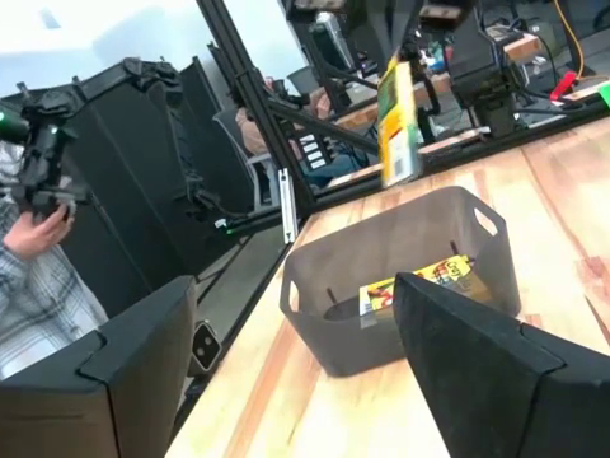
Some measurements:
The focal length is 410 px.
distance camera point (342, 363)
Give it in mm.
361 millimetres
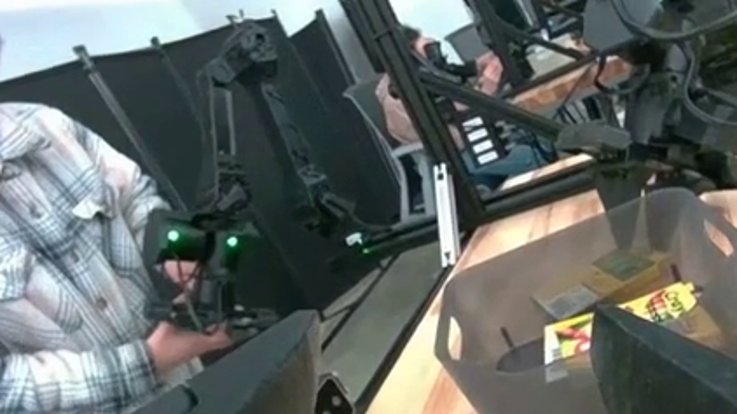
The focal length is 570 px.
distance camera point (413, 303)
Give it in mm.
643 millimetres
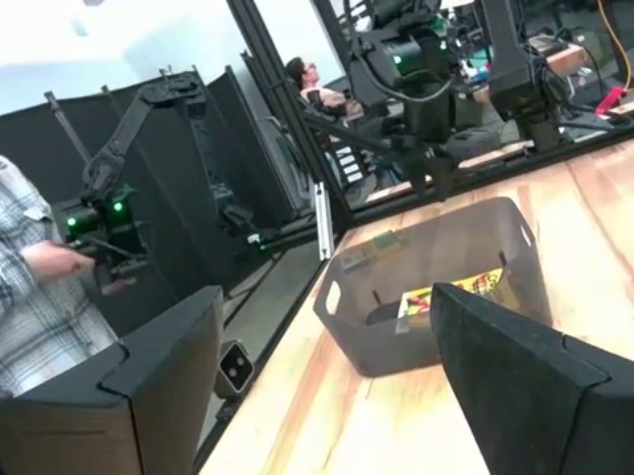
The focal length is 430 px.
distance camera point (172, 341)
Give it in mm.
72 millimetres
